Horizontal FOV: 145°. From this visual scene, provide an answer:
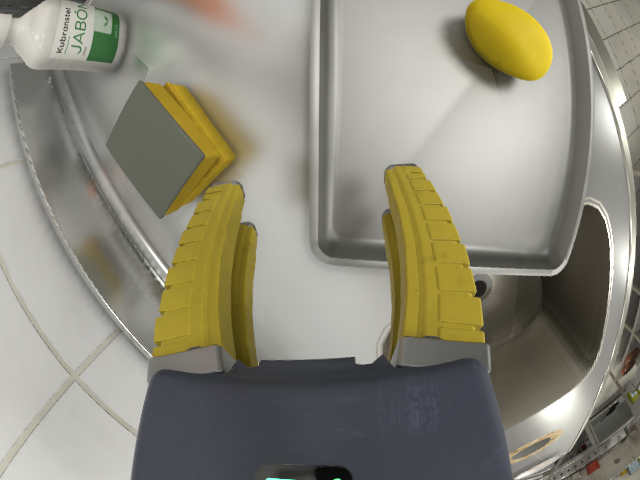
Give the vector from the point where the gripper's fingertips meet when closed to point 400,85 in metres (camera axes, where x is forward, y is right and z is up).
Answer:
(0.018, 0.064, 0.100)

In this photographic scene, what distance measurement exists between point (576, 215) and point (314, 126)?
0.830 ft

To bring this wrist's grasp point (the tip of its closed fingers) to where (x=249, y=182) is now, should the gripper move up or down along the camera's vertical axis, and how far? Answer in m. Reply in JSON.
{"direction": "up", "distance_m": 0.032}

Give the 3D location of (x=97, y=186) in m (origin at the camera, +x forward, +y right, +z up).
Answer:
(0.230, -0.283, 0.068)

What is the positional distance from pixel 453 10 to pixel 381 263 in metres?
0.228

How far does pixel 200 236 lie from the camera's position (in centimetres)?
9.8

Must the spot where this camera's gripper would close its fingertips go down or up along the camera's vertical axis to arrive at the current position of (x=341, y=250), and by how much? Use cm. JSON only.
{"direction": "down", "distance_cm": 2.8}

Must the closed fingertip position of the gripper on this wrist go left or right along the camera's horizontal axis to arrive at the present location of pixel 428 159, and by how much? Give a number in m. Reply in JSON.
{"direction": "right", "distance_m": 0.089}

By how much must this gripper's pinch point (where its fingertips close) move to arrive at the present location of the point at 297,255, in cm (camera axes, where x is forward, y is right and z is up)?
(9.0, -1.8, -3.3)

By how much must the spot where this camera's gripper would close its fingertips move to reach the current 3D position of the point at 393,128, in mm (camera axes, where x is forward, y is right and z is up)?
(32, 59, 67)

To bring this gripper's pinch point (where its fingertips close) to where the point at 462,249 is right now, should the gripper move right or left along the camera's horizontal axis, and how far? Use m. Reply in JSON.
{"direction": "right", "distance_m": 0.052}

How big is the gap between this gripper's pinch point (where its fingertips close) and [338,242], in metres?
0.078

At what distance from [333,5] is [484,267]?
0.252 m

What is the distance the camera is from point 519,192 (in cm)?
17.6

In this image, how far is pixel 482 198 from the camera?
0.608 feet

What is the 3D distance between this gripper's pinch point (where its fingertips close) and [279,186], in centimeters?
7.9

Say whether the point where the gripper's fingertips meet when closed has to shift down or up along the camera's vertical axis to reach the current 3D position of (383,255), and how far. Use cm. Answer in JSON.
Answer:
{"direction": "down", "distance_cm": 3.2}

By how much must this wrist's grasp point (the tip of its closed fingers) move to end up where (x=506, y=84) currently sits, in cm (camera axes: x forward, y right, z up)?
(-0.3, 15.8, 11.1)

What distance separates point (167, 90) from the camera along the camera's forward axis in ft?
0.532

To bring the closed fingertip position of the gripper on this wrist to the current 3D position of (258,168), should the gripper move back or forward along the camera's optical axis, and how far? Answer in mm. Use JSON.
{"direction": "forward", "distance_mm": 63}
